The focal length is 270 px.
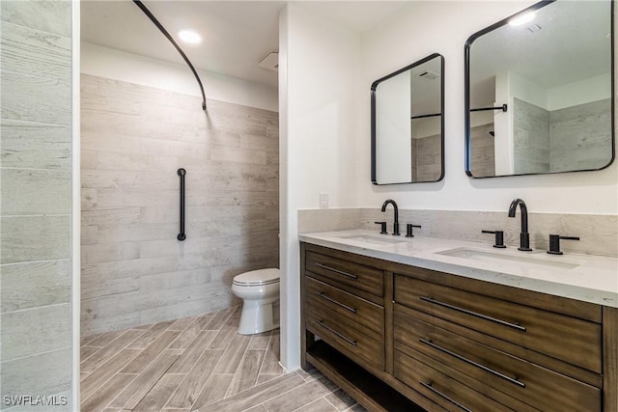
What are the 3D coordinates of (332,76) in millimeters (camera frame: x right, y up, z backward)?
(180, 987, -2092)

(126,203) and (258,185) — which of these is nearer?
(126,203)

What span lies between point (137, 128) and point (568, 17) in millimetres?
3030

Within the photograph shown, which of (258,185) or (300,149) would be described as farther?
(258,185)

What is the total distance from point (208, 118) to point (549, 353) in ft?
9.87

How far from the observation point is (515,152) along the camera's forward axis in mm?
1435

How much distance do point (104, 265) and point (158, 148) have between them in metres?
1.14

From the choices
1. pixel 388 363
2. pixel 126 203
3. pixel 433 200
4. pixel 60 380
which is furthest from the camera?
pixel 126 203

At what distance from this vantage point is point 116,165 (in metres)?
2.41

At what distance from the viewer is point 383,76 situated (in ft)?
6.84

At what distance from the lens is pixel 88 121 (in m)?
2.31

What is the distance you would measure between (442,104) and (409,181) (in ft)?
1.73

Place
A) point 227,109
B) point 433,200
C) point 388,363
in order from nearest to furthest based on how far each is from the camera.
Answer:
point 388,363 → point 433,200 → point 227,109

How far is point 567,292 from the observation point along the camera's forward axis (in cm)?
77

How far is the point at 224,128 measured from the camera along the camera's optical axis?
293cm

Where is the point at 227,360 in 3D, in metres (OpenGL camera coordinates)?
(-0.59, -1.11, -1.97)

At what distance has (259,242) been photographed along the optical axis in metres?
3.17

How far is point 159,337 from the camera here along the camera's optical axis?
2318 mm

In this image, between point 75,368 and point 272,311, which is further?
point 272,311

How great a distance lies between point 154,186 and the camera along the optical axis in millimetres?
2574

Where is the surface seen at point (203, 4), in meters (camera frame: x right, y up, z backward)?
(-0.72, 1.37, -1.87)

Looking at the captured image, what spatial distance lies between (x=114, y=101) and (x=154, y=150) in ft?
1.64

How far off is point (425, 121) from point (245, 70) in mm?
1938
